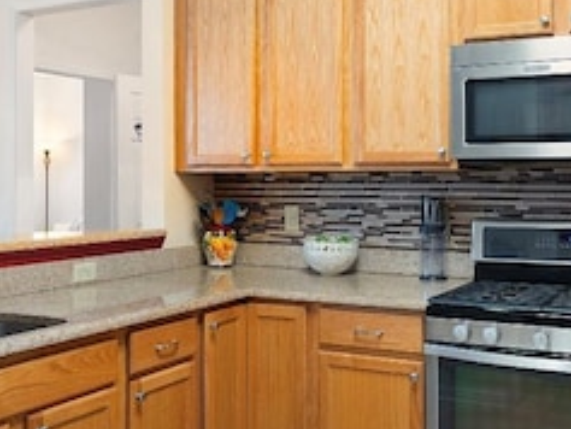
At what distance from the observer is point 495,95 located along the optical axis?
2404 millimetres

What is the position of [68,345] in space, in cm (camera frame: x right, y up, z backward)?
(-57, -35, -201)

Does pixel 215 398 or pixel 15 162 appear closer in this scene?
pixel 215 398

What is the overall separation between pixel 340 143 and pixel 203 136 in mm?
650

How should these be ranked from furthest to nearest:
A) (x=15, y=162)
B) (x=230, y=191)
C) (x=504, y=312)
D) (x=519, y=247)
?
(x=15, y=162)
(x=230, y=191)
(x=519, y=247)
(x=504, y=312)

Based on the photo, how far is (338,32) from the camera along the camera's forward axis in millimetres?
2783

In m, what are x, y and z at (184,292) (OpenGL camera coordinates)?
(-0.35, -0.27, -2.61)

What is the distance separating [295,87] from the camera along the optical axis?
289cm

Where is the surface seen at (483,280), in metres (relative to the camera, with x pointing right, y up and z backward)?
(0.74, -0.25, -2.68)

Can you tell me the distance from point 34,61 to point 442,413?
3.37 m

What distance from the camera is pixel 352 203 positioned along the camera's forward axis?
10.3ft

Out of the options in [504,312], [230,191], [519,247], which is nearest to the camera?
[504,312]

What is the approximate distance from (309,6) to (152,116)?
0.85m

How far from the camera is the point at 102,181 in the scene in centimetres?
542

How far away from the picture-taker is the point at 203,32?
3.10m

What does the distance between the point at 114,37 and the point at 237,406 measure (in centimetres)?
340

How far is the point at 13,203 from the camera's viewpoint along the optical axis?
14.1 feet

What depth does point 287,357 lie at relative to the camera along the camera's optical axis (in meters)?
2.60

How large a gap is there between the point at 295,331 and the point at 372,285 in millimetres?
338

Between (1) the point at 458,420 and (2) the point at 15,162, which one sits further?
(2) the point at 15,162

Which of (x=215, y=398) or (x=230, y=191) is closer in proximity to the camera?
(x=215, y=398)

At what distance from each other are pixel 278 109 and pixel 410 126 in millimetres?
576

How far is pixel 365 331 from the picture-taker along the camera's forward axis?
8.05 ft
